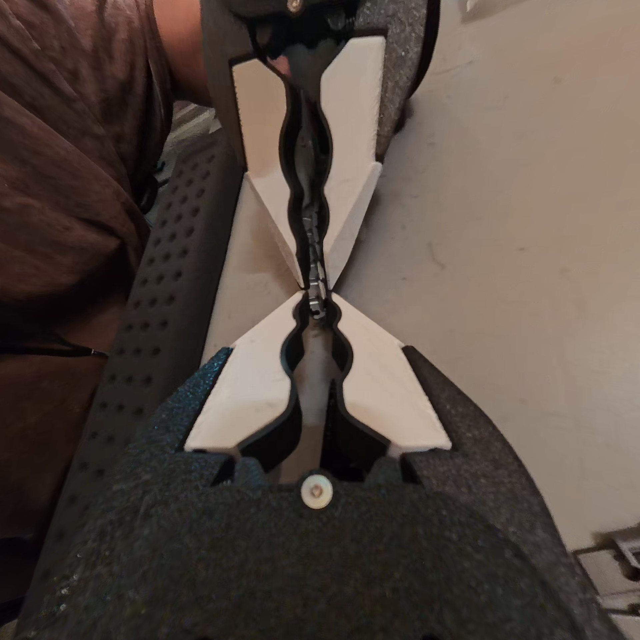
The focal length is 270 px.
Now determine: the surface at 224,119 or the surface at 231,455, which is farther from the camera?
The surface at 224,119
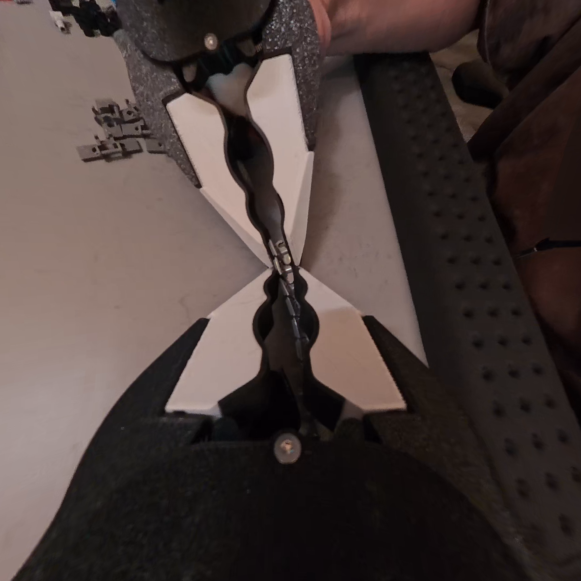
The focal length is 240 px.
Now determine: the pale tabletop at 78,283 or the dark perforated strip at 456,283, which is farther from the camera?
The dark perforated strip
